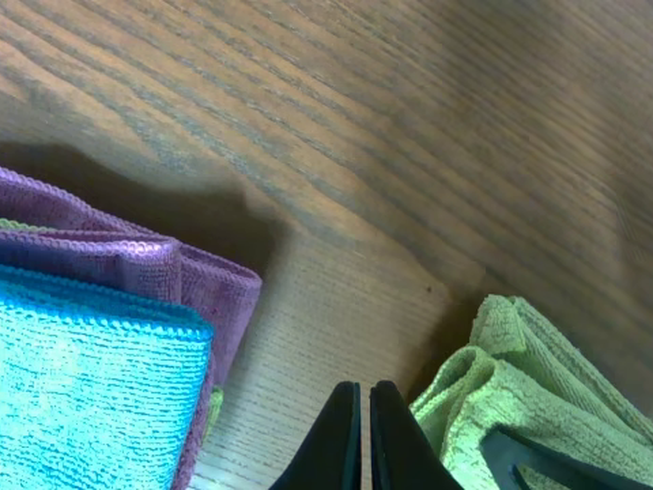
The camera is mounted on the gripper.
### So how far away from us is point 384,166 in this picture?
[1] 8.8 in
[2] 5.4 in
1

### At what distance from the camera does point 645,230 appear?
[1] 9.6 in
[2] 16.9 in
1

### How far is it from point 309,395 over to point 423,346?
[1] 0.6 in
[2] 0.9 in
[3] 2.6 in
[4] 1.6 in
3

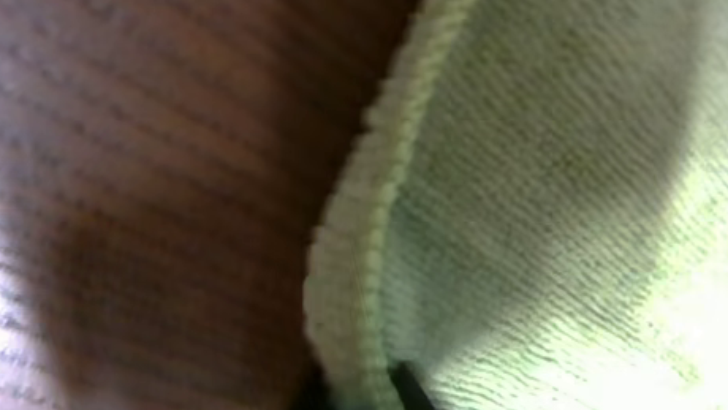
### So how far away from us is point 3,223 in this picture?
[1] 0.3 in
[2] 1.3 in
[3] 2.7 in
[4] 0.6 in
3

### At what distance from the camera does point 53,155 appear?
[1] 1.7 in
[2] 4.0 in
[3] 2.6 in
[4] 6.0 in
3

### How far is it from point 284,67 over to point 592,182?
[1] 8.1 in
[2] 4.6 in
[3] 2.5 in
3

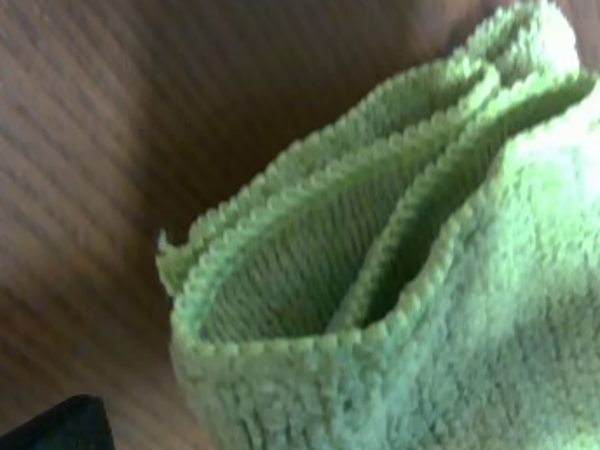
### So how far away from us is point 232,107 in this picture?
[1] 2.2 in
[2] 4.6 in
2

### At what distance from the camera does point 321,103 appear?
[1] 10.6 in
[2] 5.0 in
2

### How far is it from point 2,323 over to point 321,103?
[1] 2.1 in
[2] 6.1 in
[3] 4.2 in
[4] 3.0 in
4

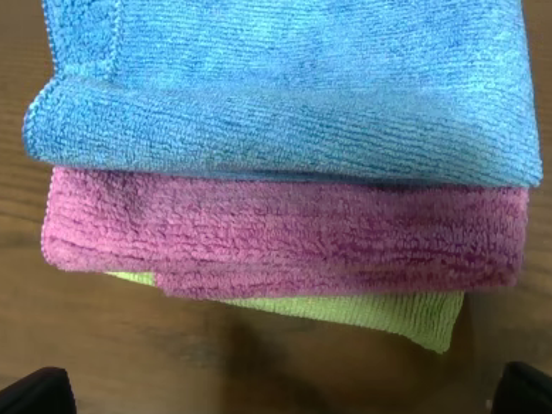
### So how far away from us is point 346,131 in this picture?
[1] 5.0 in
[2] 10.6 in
1

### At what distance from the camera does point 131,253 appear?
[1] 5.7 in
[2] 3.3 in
1

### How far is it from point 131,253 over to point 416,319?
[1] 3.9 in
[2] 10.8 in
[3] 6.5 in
1

